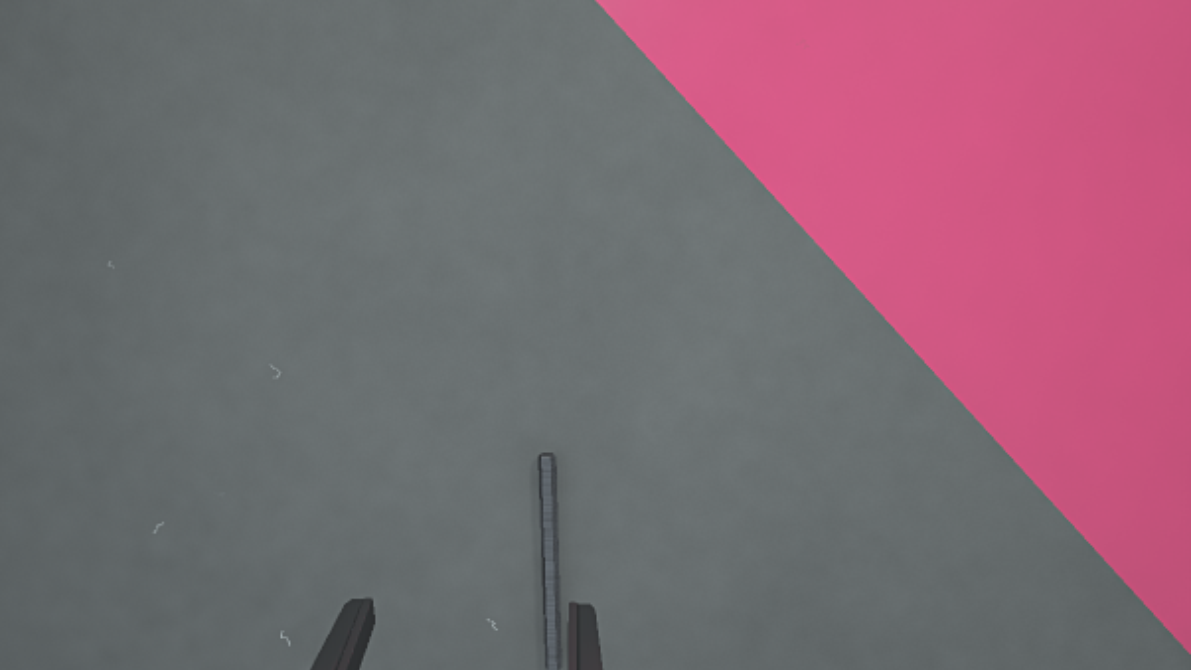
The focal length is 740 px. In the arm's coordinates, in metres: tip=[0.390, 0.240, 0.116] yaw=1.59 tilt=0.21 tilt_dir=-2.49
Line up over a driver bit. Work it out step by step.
Driver bit: pixel (550, 560)
Spot straight below the gripper: (532, 478)
Gap right in the picture ≈ 0.006 m
Gap up in the picture ≈ -0.020 m
Picture right, in the arm's axes = (cos(yaw), sin(yaw)) = (cos(1.59), sin(1.59)) = (-0.019, 1.000)
Picture up, in the arm's axes = (-sin(yaw), cos(yaw)) = (-1.000, -0.019)
Move = gap right × picture right + gap up × picture up = 0.006 × (-0.019, 1.000) + (-0.020) × (-1.000, -0.019) = (0.020, 0.006) m
New position = tip + move = (0.390, 0.240) + (0.020, 0.006) = (0.410, 0.246) m
Length of the move = √(0.020² + 0.006²) = 0.021 m
Lined up already (within 0.02 m)? 0.021 ≥ 0.02, so no
